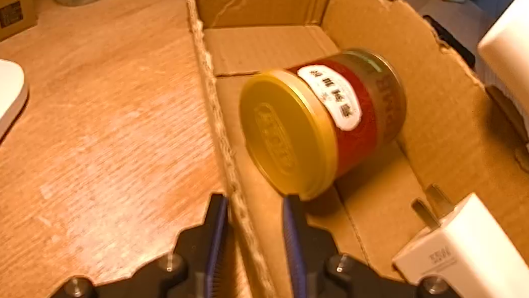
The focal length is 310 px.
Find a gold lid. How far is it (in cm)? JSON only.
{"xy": [288, 130], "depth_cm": 11.9}
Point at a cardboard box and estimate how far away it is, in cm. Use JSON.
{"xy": [263, 9], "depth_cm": 22.2}
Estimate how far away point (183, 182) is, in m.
0.14
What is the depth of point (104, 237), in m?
0.12
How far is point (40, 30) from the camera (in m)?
0.20
